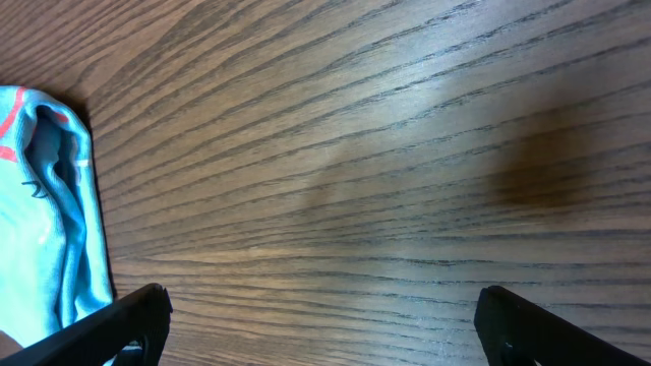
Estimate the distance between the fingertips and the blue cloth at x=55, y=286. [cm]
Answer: 21.3
